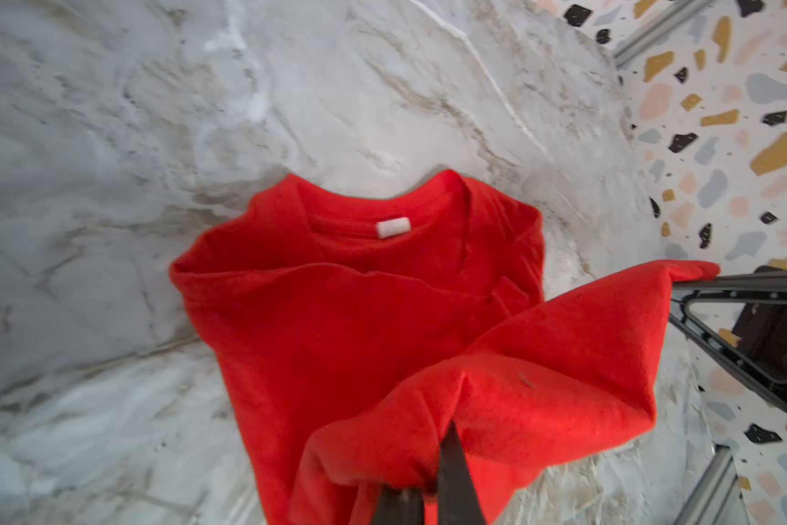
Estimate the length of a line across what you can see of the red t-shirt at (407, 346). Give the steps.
Real span ~ 21.3 cm
Edges: (216, 352), (662, 340)
Span in pixels = sqrt((662 - 216)**2 + (352 - 340)**2) = 446 px
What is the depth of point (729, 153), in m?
0.53
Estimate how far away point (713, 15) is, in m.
0.53
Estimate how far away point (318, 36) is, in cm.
23.5
